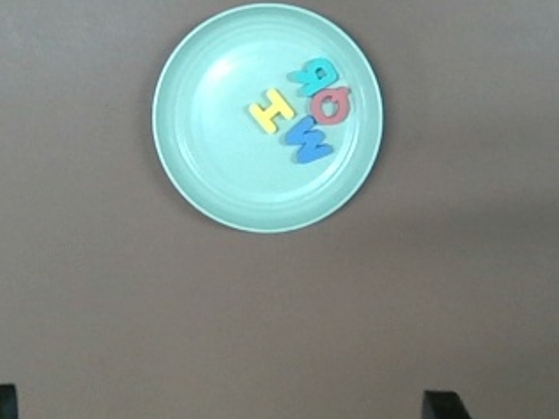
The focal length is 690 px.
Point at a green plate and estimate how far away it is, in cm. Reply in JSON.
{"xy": [206, 135], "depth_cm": 61.8}
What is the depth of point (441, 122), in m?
0.621
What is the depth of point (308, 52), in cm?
60.6
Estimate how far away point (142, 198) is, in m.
0.631
